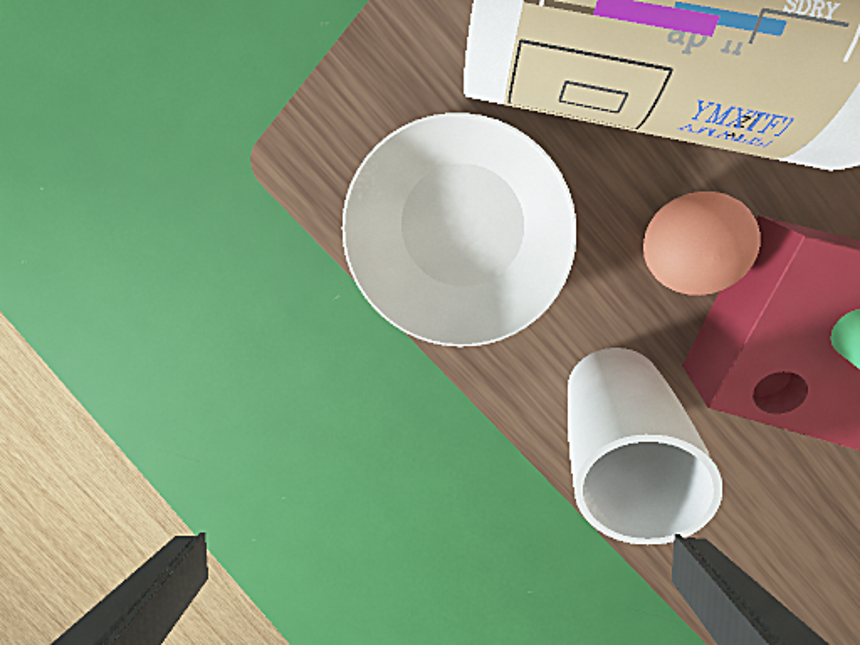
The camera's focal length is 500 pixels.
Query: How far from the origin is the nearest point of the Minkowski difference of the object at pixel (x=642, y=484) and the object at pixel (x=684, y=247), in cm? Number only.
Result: 4
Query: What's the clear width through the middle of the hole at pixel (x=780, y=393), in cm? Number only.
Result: 2
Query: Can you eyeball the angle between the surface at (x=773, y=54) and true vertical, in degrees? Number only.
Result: 80
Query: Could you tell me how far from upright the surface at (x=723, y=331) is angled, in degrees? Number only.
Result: 0
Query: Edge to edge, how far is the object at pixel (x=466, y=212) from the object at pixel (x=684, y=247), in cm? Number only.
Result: 3
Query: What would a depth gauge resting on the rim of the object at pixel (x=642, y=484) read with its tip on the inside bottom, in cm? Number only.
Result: 7
